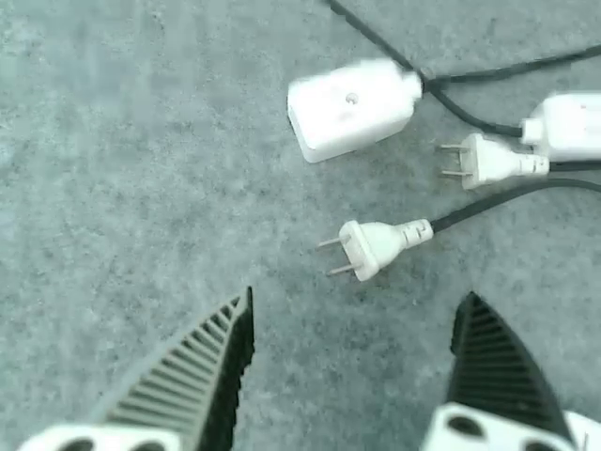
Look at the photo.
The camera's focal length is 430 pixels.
the point at (385, 65) distance to camera	162 millimetres.
the point at (493, 23) vs the point at (130, 247) farther	The point at (493, 23).
camera range to the loose plug seen at (371, 246)	154 millimetres.
